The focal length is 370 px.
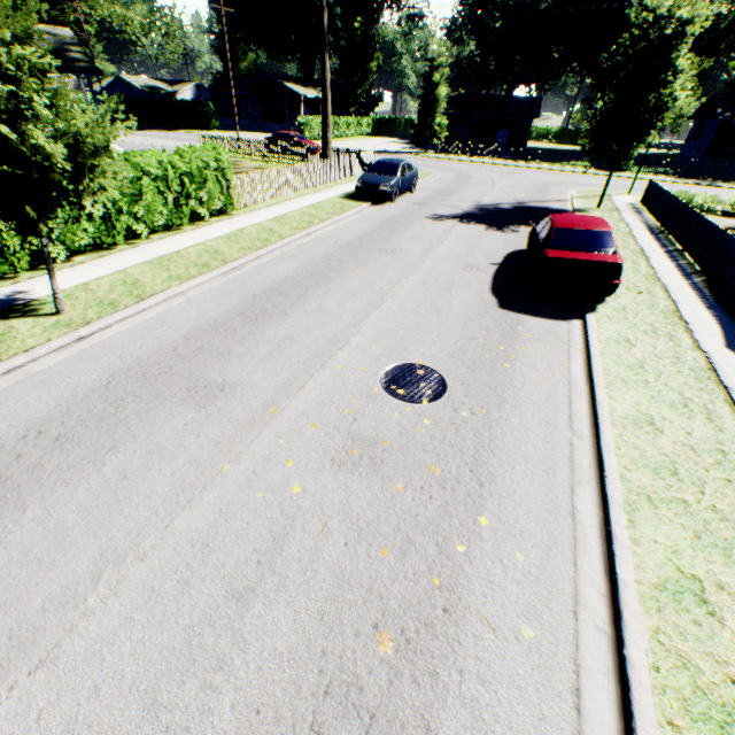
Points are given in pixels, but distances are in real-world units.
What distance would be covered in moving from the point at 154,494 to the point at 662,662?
16.9 ft

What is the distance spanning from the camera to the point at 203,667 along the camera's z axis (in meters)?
2.97

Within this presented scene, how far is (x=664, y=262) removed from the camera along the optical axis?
39.4ft

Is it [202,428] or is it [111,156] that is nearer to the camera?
[202,428]

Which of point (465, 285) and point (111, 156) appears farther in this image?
point (465, 285)

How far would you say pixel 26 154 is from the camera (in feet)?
19.7

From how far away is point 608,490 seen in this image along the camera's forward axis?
14.7ft

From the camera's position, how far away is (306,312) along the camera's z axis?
807 cm

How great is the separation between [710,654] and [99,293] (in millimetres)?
10957

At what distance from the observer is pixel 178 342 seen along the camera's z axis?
22.5 ft

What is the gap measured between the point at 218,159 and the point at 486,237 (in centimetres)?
1019

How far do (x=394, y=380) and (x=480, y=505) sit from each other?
8.25 feet

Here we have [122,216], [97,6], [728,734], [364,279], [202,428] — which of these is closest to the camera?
[728,734]

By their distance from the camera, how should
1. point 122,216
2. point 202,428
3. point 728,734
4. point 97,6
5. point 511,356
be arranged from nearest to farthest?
point 728,734
point 202,428
point 511,356
point 122,216
point 97,6

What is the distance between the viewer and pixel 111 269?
9273 millimetres

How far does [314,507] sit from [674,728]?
343 cm

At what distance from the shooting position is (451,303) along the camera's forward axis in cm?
884

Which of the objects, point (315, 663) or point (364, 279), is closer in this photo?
point (315, 663)

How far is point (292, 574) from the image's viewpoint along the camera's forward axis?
3.59m

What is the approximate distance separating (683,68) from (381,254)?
1491cm

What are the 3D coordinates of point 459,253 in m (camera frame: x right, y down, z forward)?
(3.02, -3.74, 12.02)

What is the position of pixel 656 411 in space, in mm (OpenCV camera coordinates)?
(4522, 692, 5754)

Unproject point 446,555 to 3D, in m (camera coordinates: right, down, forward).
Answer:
(0.82, 1.96, 3.84)
